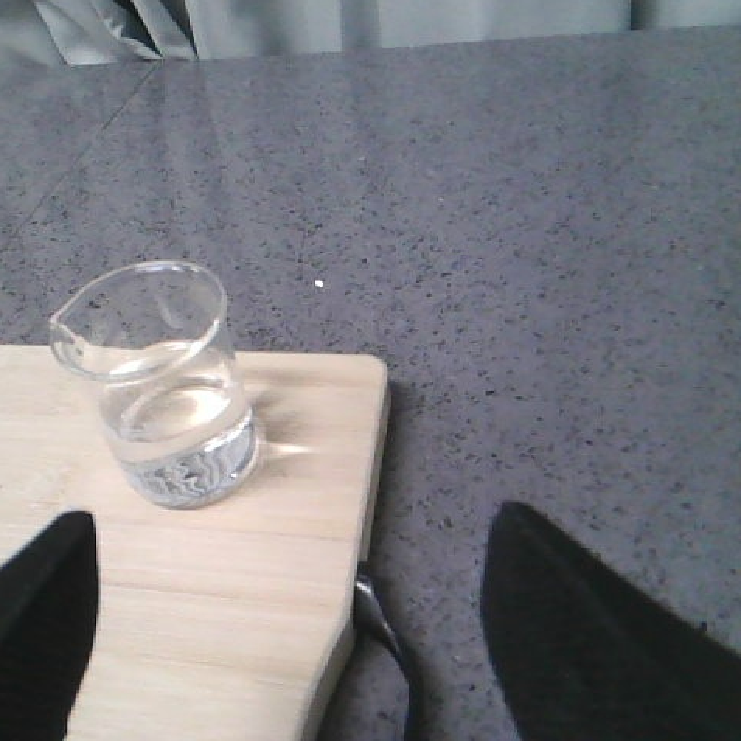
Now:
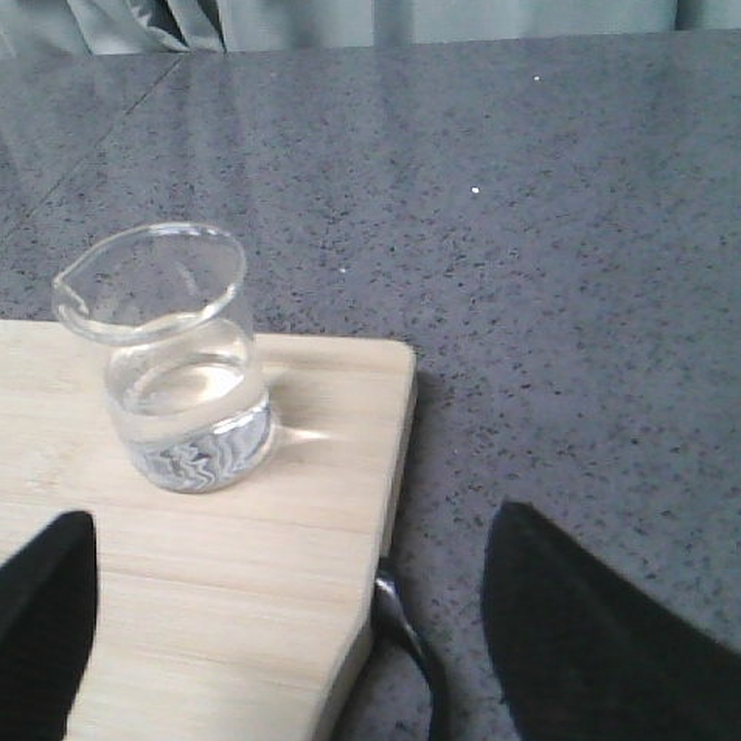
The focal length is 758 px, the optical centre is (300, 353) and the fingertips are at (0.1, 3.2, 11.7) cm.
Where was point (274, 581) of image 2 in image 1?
[262, 589]
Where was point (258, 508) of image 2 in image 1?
[246, 521]
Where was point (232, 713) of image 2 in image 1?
[229, 712]
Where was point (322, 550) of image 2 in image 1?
[306, 558]
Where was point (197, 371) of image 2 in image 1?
[186, 394]
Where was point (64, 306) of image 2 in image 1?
[59, 343]
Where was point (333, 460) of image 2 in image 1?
[313, 473]
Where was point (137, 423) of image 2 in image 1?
[132, 448]
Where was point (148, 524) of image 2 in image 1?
[145, 539]
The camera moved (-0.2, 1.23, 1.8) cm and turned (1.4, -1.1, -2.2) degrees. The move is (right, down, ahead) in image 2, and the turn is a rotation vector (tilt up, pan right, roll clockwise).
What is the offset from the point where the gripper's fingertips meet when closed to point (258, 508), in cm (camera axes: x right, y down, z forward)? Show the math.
Match in image 1: (246, 521)
Lens distortion: small
Corrected for the turn = (246, 521) rotated by (-1.4, 1.1, 2.2) degrees = (254, 538)
Shift in y = 538 - 508 = 30 px
Pixels from centre = 538 - 353 = 185 px
Depth = (focal length · move down - pixels from centre · move ahead) / shift = (758 · 1.23 - 185 · 1.8) / 30 = (932.34 - 333) / 30 = 599.34 / 30 = 20.0 cm
Right of the camera = (x - centre x) · depth / focal length = (258 - 300) · 20.0 / 758 = -1.1 cm
Down from the camera = (y - centre y) · depth / focal length = (508 - 353) · 20.0 / 758 = 4.1 cm
Offset = (right, down, depth) - fingertips = (-1.1, 4.1, 20.0) - (0.1, 3.2, 11.7) = (-1.2, 0.9, 8.3) cm
Would the fingertips close on that exact spot? no
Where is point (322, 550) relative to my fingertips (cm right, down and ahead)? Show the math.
Match in image 1: (306, 558)
Lens distortion: small
Corrected for the turn = (306, 558) rotated by (-1.4, 1.1, 2.2) degrees = (312, 578)
Shift in y = 578 - 550 = 28 px
Pixels from centre = 578 - 353 = 225 px
Depth = (focal length · move down - pixels from centre · move ahead) / shift = (758 · 1.23 - 225 · 1.8) / 28 = (932.34 - 405) / 28 = 527.34 / 28 = 18.8 cm
Right of the camera = (x - centre x) · depth / focal length = (322 - 300) · 18.8 / 758 = 0.5 cm
Down from the camera = (y - centre y) · depth / focal length = (550 - 353) · 18.8 / 758 = 4.9 cm
Offset = (right, down, depth) - fingertips = (0.5, 4.9, 18.8) - (0.1, 3.2, 11.7) = (0.4, 1.7, 7.1) cm
Would the fingertips close on that exact spot? no
